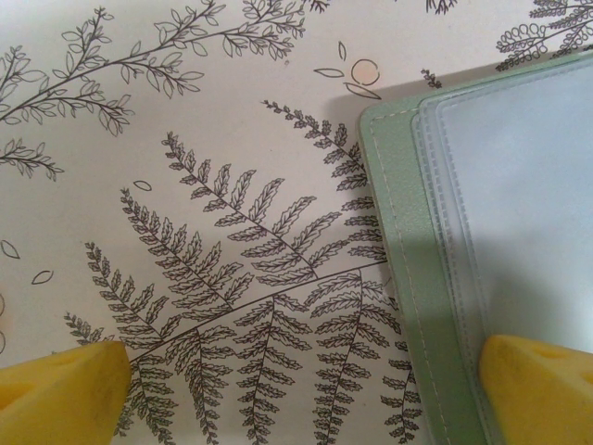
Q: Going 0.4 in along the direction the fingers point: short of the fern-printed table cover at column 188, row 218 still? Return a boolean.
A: True
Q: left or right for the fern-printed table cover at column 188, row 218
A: Left
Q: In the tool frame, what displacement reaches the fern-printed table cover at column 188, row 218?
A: Left 1.3 in, then up 1.2 in, then forward 0.8 in
